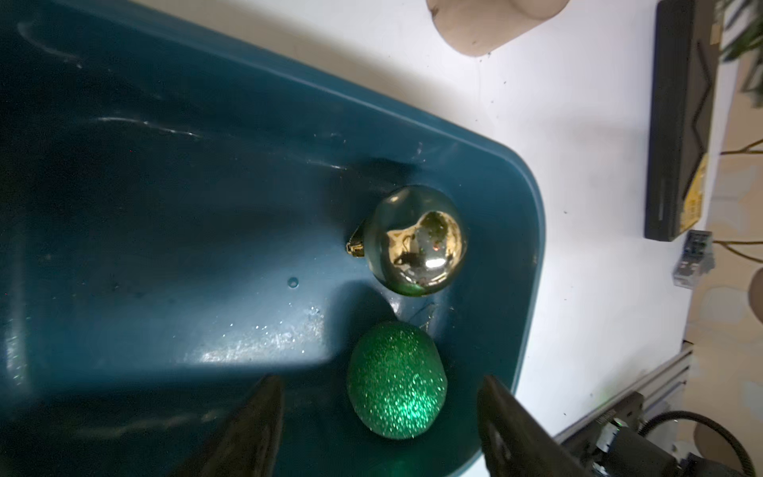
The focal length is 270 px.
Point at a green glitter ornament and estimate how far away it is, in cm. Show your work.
Pixel: (396, 375)
Edge pixels: (348, 371), (446, 389)
Apparent size = sqrt((446 - 348)**2 + (389 - 371)**2) = 100 px
Real size ~ 5.6 cm
Depth = focal length * real size / apparent size = 270 * 5.6 / 100 = 15.1 cm
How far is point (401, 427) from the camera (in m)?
0.14
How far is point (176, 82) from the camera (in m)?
0.09
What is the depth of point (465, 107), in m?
0.19
